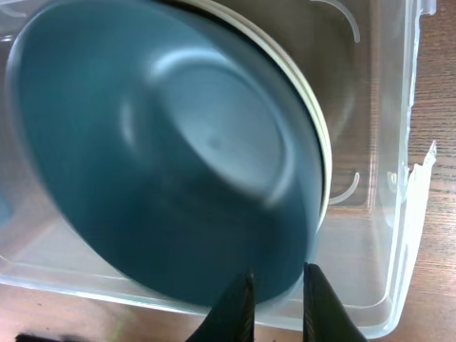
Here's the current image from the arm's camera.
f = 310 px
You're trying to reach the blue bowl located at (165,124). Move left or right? My answer: left.
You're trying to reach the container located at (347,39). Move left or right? My answer: right.
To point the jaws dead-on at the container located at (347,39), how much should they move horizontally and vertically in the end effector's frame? It's 1.8 inches to the right and 2.6 inches up.
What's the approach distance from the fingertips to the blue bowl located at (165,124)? About 4.8 inches along the axis.
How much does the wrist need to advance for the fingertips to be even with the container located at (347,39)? Still 5.2 inches.
